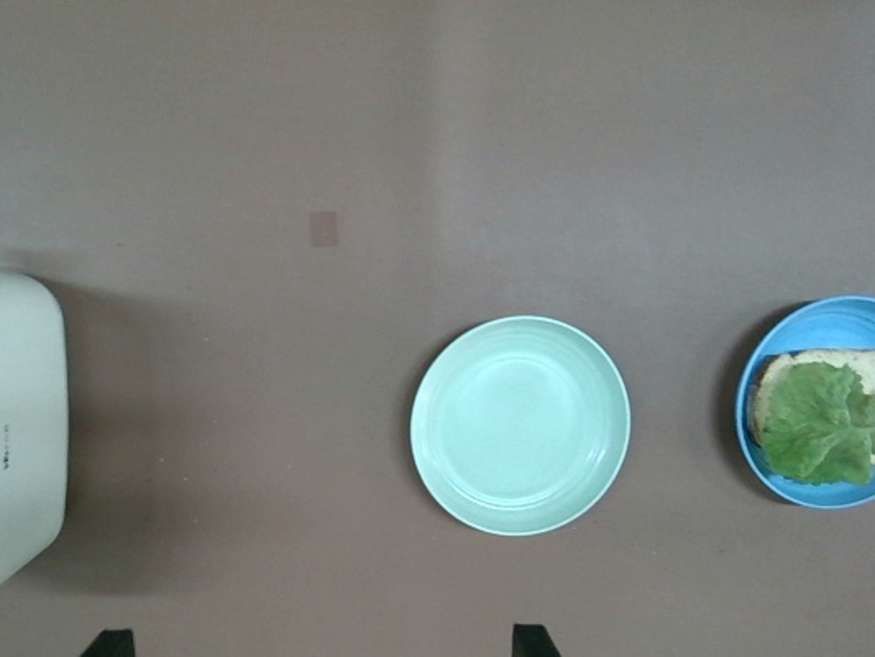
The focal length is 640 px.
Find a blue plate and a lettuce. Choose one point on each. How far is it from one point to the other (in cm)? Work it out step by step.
Blue plate: at (846, 321), depth ≈ 58.5 cm
Lettuce: at (824, 426), depth ≈ 56.9 cm
Difference in the image plane ≈ 10.2 cm
Depth difference = 58.5 − 56.9 = 1.6 cm
Straight-line distance = √(difference in the image plane² + depth difference²) = √(10.2² + 1.6²) = 10.3 cm
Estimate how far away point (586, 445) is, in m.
0.585
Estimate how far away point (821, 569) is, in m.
0.627
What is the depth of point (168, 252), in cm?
55.1
